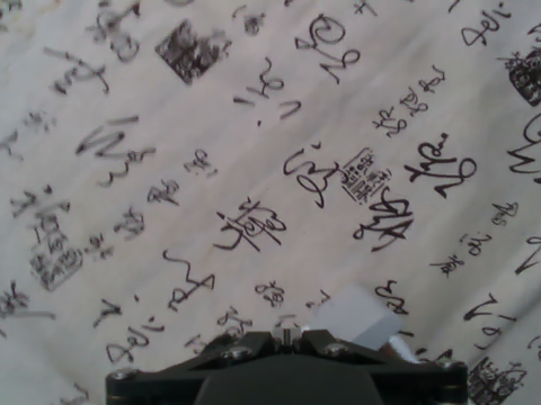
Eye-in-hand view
Relative to the camera, the point at 369,210 sits at a depth of 336 mm.
From where the picture was taken, the point at 319,215 is about 335 mm away.
A string stretched from the point at 319,215 to the point at 316,60 would measure 101 mm.
The photo places the point at 405,278 at a depth of 339 mm.
distance from the point at 116,226 to the point at 12,244 is roughly 63 mm
The photo places the point at 316,60 at a depth of 329 mm.
The distance between the lens and the point at 116,226 is 329 mm.
Going straight from the point at 405,278 to the point at 369,210 covers 52 mm.
